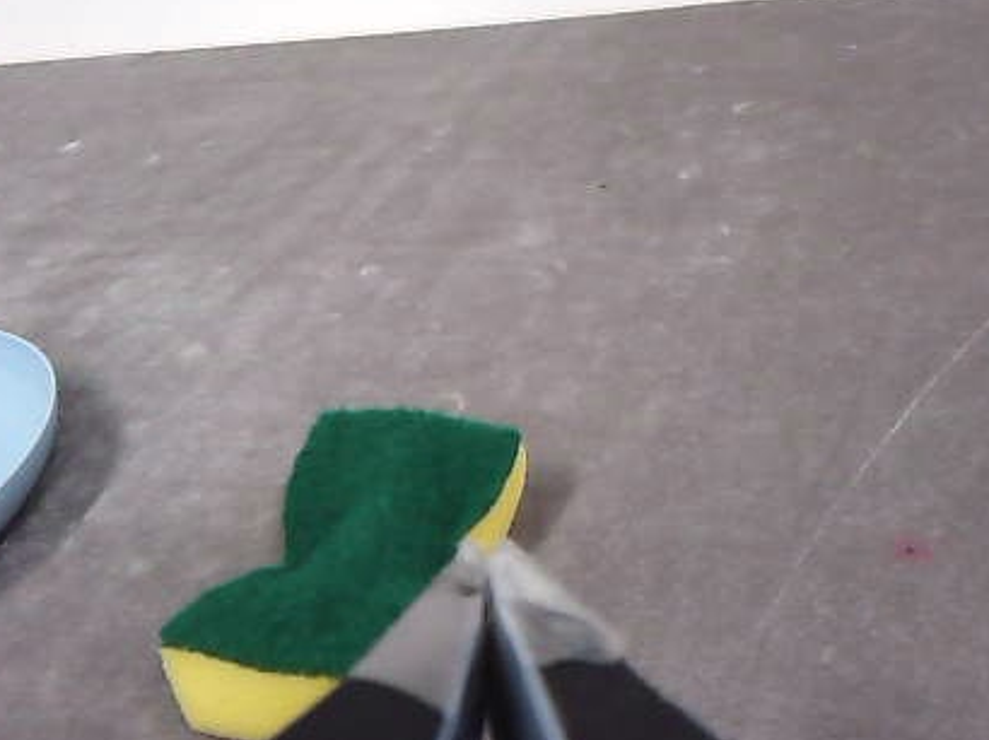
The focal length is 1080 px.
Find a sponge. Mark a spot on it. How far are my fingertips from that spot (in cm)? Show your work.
Where the fingertips would meet: at (488, 577), depth ~ 13.4 cm
Sponge: at (391, 485), depth ~ 30.2 cm
Ahead = object depth - fingertip depth = 30.2 - 13.4 = 16.8 cm
Right of the fingertips ~ -2.7 cm
Down from the fingertips ~ 0.7 cm
Total distance = sqrt(ahead**2 + right**2 + down**2) = sqrt(16.8**2 + (-2.7)**2 + 0.7**2) = 17.0 cm
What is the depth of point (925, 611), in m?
0.28
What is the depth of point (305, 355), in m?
0.44
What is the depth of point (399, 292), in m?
0.47
